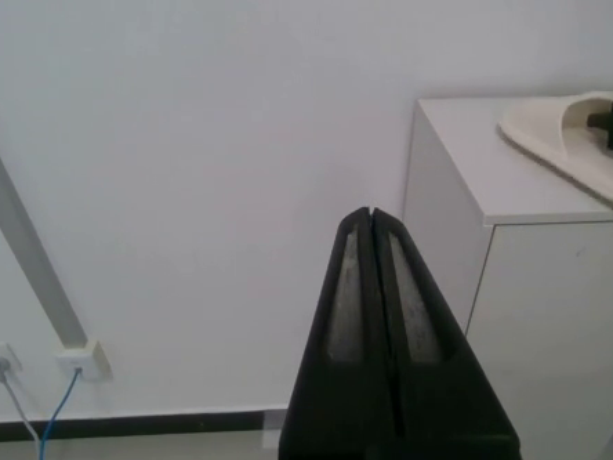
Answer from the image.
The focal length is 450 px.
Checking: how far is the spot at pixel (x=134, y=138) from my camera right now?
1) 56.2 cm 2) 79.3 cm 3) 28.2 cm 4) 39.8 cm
1) 56.2 cm
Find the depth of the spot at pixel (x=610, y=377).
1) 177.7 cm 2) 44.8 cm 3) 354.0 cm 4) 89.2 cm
2) 44.8 cm
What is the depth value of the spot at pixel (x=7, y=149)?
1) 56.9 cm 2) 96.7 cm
1) 56.9 cm
